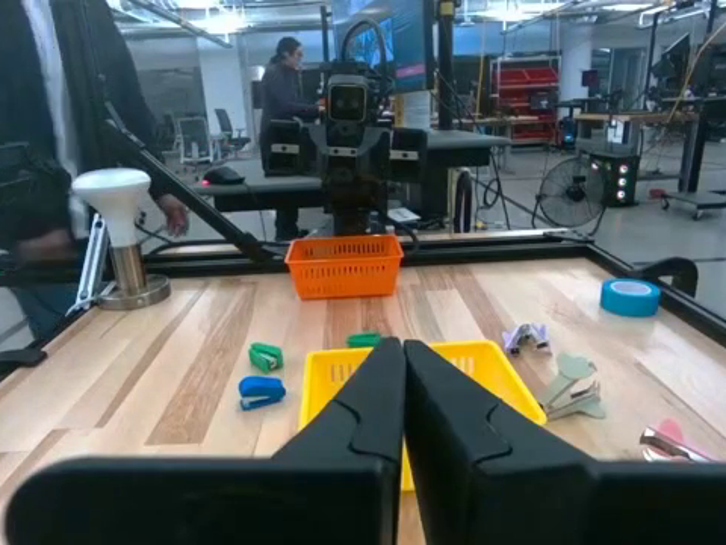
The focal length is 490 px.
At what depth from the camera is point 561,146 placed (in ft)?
16.196

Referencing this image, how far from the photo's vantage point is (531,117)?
4.732m

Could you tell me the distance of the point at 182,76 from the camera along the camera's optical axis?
445.1 cm

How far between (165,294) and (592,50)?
16.550 ft

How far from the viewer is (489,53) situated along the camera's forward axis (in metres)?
4.684

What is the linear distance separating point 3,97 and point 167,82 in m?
4.153

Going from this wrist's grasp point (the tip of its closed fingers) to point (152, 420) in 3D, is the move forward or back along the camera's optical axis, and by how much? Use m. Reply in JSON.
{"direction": "forward", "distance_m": 0.300}

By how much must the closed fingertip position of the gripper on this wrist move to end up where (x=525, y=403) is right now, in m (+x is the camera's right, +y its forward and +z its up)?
(0.098, 0.213, -0.067)

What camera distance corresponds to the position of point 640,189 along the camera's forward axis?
501.2 cm

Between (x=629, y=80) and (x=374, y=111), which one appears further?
(x=629, y=80)

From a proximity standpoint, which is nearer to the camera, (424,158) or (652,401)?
(652,401)

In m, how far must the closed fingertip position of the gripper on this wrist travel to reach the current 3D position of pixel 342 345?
0.419

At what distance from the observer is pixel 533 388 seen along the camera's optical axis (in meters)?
0.435

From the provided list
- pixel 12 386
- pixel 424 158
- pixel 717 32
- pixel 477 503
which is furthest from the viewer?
pixel 717 32

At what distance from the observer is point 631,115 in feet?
14.921

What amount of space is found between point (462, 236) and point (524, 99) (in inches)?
174.18

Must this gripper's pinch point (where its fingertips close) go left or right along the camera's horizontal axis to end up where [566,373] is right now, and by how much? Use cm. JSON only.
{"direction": "right", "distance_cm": 15.1}

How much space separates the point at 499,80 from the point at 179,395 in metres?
4.933

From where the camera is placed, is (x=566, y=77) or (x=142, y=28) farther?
(x=566, y=77)

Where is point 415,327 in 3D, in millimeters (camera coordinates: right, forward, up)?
(59, 561, -63)

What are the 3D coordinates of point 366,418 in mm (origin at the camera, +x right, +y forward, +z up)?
(0, 69, -20)

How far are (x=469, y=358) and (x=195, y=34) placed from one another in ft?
15.707

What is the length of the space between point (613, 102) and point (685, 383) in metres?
4.970

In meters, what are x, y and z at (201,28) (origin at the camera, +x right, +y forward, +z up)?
(-1.437, 4.339, 2.177)

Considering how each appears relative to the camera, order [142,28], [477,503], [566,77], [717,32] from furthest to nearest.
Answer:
[566,77] → [142,28] → [717,32] → [477,503]

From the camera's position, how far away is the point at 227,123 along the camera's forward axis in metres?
4.576

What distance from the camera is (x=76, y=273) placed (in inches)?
30.25
